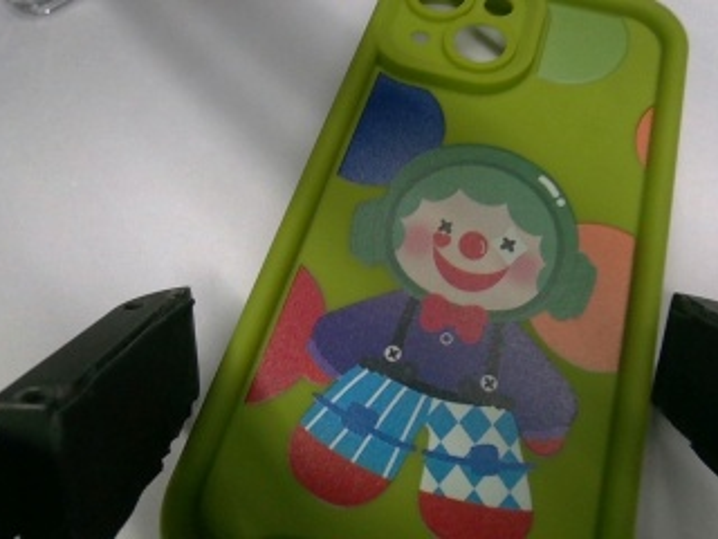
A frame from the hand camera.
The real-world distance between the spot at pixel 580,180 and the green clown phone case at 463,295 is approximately 4 cm.
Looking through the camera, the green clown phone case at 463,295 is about 9 cm away.
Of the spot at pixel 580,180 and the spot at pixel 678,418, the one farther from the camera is the spot at pixel 580,180.
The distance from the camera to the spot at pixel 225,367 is 9 cm.
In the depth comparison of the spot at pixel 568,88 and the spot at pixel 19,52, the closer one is the spot at pixel 568,88.
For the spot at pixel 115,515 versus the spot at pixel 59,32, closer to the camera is the spot at pixel 115,515.
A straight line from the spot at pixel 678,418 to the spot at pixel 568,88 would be 7 cm long.
